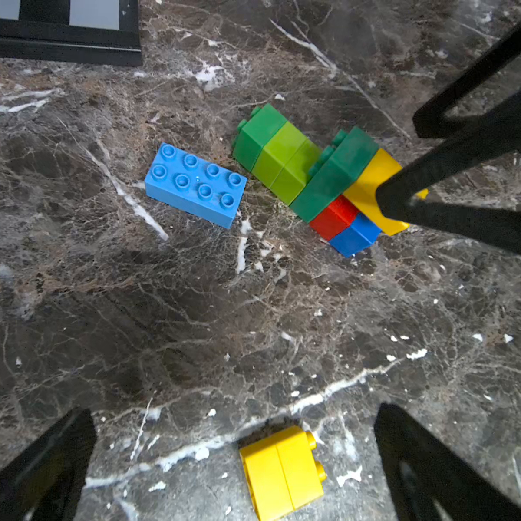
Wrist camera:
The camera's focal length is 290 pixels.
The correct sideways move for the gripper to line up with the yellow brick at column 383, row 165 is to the right.
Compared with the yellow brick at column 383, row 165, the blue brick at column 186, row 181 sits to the left in the photo.
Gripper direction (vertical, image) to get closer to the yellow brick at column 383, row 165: up.
